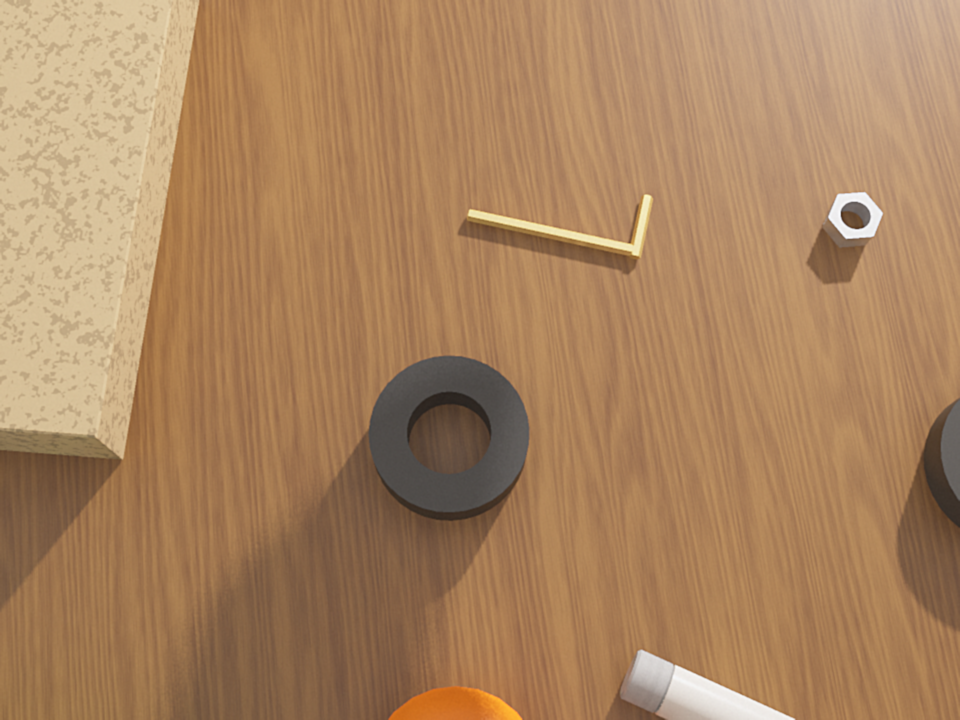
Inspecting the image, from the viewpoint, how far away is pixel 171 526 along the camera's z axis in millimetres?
484

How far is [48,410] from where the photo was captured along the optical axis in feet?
1.50

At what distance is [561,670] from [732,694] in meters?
0.06

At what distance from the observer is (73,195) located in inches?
19.02

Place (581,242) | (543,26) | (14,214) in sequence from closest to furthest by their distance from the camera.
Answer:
(14,214) → (581,242) → (543,26)

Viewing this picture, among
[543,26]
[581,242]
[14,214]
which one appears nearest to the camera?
[14,214]

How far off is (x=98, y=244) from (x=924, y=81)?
351 millimetres

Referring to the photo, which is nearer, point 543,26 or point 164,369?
point 164,369

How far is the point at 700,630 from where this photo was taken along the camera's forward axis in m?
0.47

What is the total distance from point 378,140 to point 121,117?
10.5 cm

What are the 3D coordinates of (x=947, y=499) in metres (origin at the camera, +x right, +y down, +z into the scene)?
(0.178, 0.053, 0.480)

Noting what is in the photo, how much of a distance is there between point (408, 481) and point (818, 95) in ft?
0.80

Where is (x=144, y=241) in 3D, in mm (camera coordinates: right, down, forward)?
(-132, -47, 497)

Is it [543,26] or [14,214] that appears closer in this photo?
[14,214]

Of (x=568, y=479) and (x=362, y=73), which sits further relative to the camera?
(x=362, y=73)

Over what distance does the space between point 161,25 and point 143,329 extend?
122mm

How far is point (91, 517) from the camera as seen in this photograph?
48.5cm

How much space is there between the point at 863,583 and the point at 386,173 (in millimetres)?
251

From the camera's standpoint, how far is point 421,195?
0.53 meters

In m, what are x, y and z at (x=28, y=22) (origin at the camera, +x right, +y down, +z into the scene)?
(-0.181, -0.135, 0.505)

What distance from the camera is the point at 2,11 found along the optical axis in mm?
506

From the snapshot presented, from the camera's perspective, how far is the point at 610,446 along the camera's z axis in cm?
49.5

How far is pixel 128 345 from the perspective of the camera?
1.595 ft
